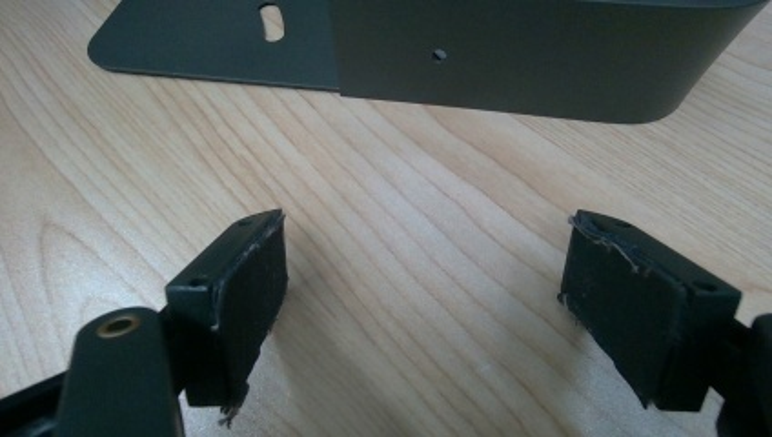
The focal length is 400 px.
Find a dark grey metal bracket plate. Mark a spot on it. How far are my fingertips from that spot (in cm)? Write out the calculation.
Where the fingertips would meet: pixel (416, 241), depth ≈ 11.2 cm
Dark grey metal bracket plate: pixel (510, 55), depth ≈ 11.5 cm
Ahead = object depth - fingertip depth = 11.5 - 11.2 = 0.3 cm
Right of the fingertips ≈ 2.8 cm
Down from the fingertips ≈ -5.4 cm
Straight-line distance = √(ahead² + right² + down²) = √(0.3² + 2.8² + (-5.4)²) = 6.1 cm
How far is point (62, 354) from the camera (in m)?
0.098
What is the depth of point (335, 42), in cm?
11.9
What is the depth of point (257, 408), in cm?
9.2
